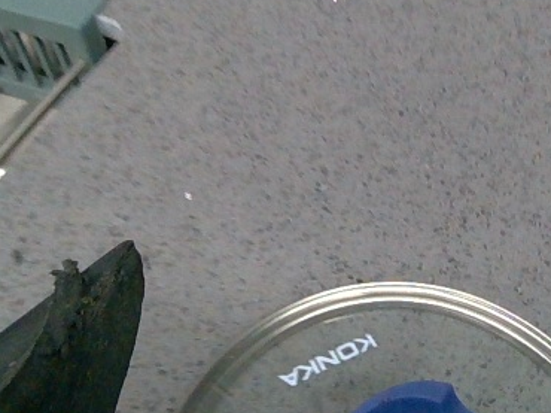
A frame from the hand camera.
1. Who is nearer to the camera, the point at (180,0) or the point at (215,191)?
the point at (215,191)
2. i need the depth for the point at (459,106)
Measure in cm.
roughly 30cm
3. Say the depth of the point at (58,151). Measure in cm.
roughly 29cm
